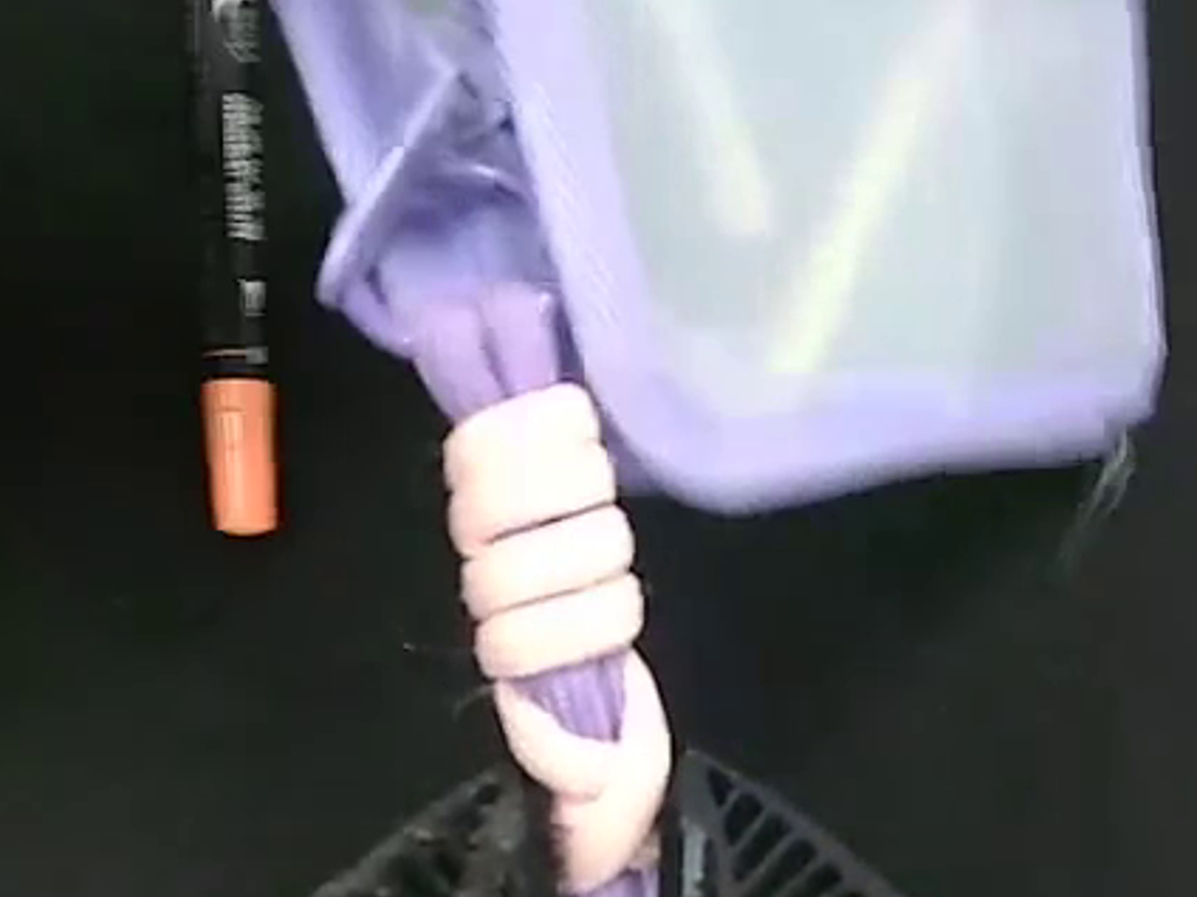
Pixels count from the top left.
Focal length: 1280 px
Q1. The orange cap @ 241,404 is how far from the pen @ 221,29 (m)?
A1. 0.063 m.

Q2. The pen @ 221,29 — depth (m)?
A2. 0.215 m.

